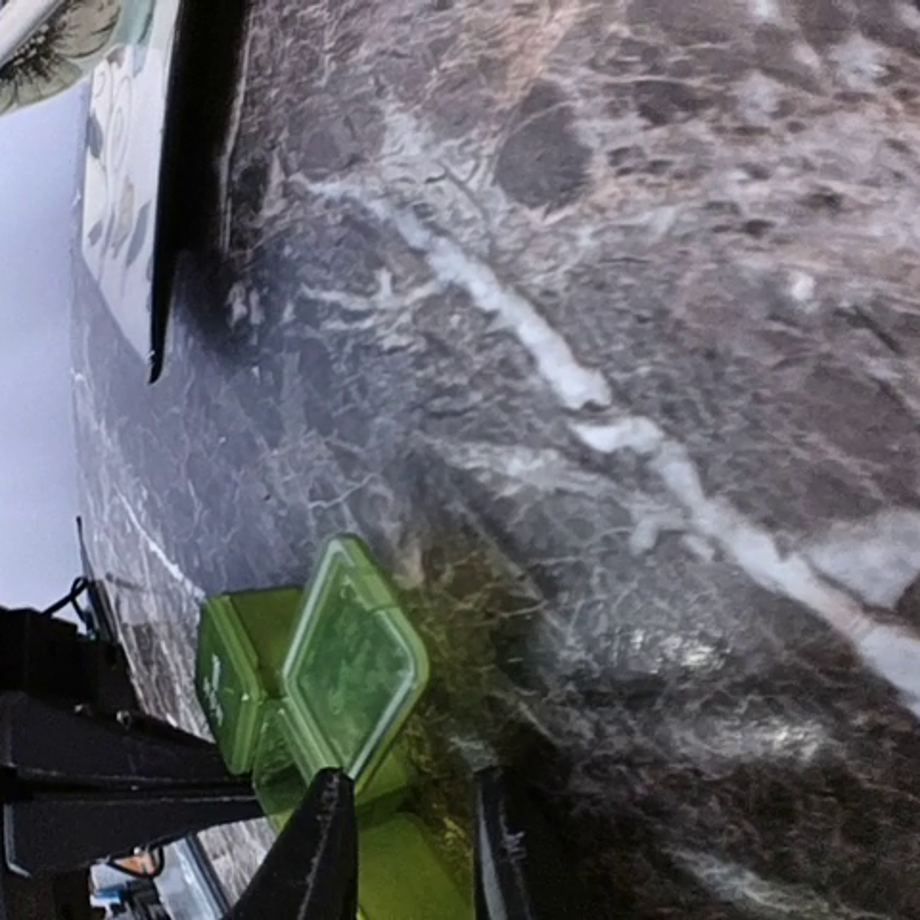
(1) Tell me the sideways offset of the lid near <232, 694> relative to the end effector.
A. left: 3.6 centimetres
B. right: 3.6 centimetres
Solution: A
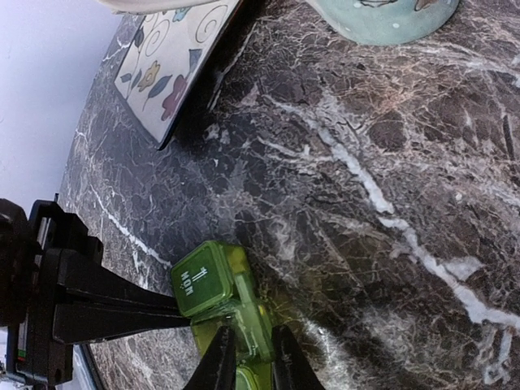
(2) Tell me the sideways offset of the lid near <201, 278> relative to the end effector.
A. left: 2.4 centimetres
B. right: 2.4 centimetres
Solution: A
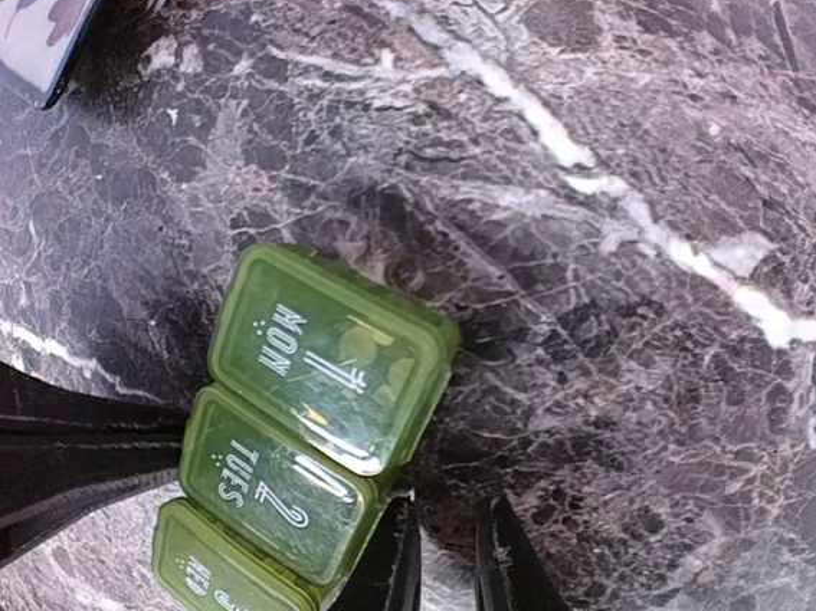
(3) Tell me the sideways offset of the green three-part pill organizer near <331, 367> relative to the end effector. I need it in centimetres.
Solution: Left: 1.9 centimetres.
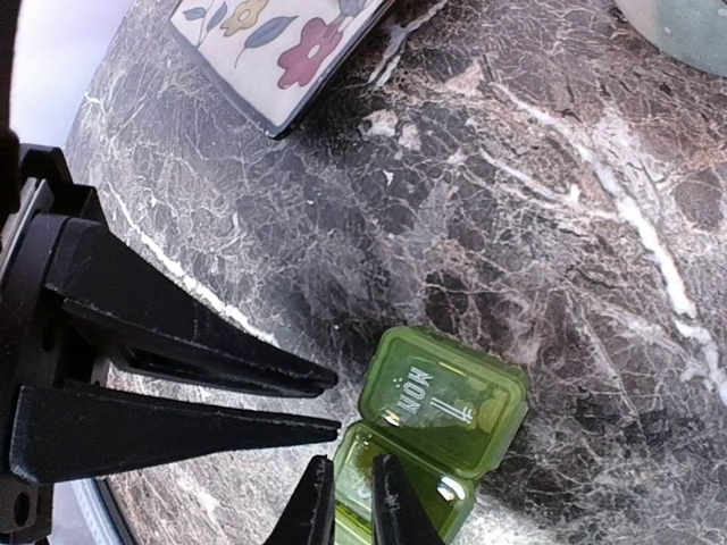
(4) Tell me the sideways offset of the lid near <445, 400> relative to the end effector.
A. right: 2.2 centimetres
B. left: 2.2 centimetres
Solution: A
